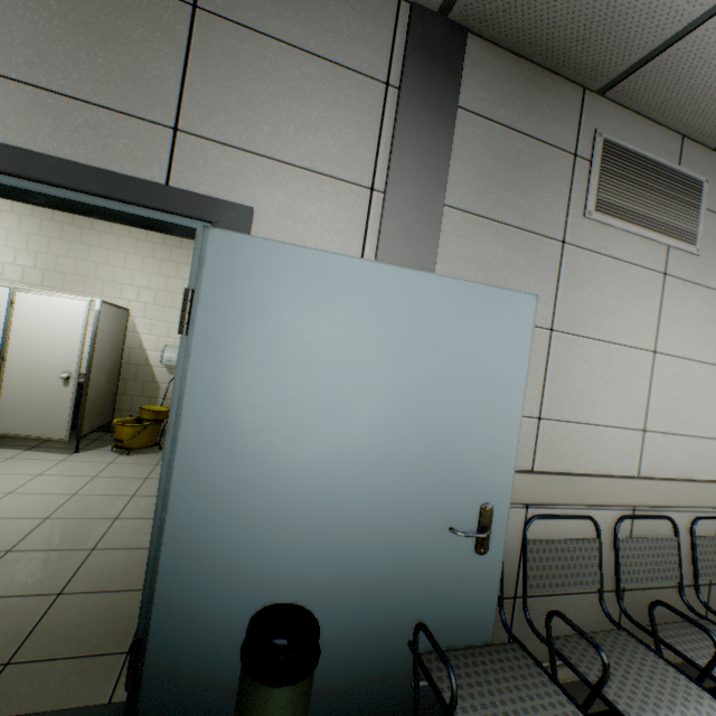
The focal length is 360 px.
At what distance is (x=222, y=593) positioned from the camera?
1368 mm

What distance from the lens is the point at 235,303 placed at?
1362mm

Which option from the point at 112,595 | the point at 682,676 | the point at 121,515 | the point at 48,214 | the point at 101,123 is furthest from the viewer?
the point at 48,214

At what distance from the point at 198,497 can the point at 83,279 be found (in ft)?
19.0

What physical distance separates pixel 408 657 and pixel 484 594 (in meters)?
0.42

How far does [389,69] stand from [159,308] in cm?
542

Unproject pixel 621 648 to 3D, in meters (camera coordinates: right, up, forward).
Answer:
(1.24, -1.37, 1.69)

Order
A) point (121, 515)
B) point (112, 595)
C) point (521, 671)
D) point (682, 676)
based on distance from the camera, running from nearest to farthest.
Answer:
point (521, 671), point (682, 676), point (112, 595), point (121, 515)

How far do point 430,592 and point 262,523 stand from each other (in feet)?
2.62

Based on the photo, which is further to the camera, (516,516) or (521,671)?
(516,516)

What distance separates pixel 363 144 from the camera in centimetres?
161

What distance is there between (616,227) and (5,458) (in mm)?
6152

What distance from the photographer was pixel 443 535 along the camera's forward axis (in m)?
1.57

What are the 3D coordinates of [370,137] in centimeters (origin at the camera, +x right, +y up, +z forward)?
(6, 100, 162)

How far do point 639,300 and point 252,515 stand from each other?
7.98 feet

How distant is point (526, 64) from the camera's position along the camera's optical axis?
186cm

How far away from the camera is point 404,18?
1652mm

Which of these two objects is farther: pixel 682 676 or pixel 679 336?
pixel 679 336

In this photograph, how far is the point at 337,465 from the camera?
1.46 m

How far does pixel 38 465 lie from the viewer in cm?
398

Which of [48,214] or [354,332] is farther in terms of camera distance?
[48,214]

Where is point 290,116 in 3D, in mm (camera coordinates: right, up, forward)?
(-286, 1017, 1511)

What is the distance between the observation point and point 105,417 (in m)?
5.34
